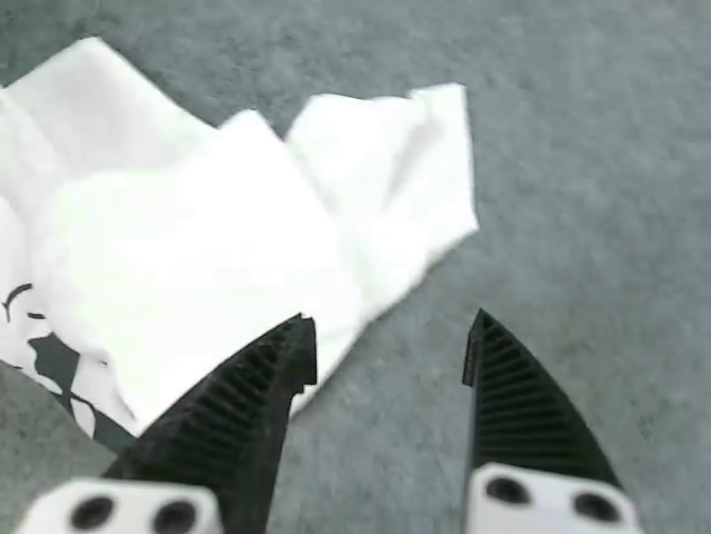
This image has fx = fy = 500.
Input: Tell me: the white shirt @ [201, 244] or point [486, 365], which is nearer the camera?
a. the white shirt @ [201, 244]
b. point [486, 365]
Output: b. point [486, 365]
Input: Check whether the distance from the camera to point [187, 378] is below 60 centimetres.
a. No
b. Yes
Output: b. Yes
Input: In this picture, how far from the camera is point [480, 366]?
a. 17.5 centimetres
b. 11.1 centimetres
c. 7.0 centimetres
d. 4.4 centimetres
Output: b. 11.1 centimetres
Input: what is distance between the white shirt @ [201, 244] and point [486, 365]
a. 17.1 centimetres
b. 10.1 centimetres
Output: a. 17.1 centimetres
Input: What is the direct line distance between point [474, 478] and point [187, 378]?
a. 19.8 centimetres
b. 31.7 centimetres
Output: a. 19.8 centimetres
